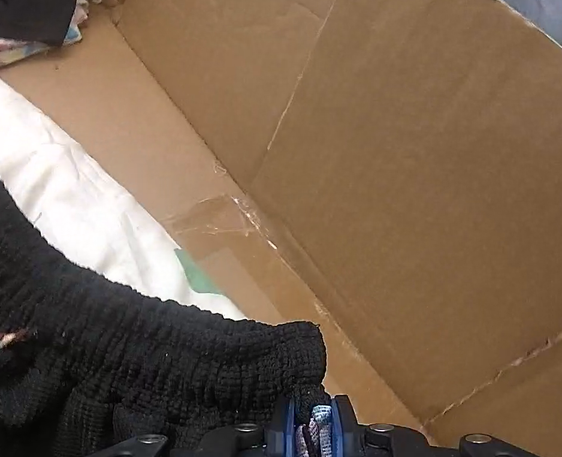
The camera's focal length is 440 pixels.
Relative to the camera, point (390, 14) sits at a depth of 203 millimeters.
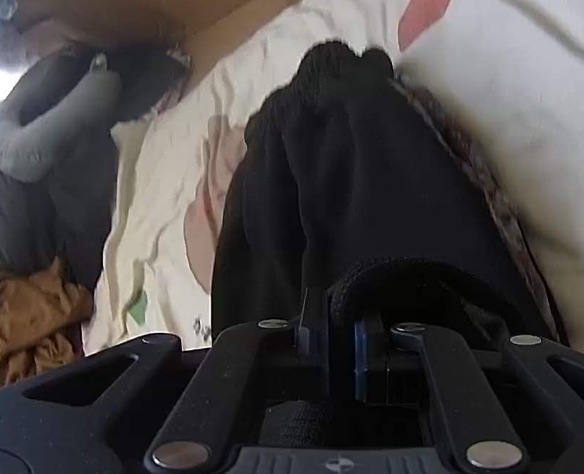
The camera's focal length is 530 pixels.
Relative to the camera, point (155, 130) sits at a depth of 708 millimeters.
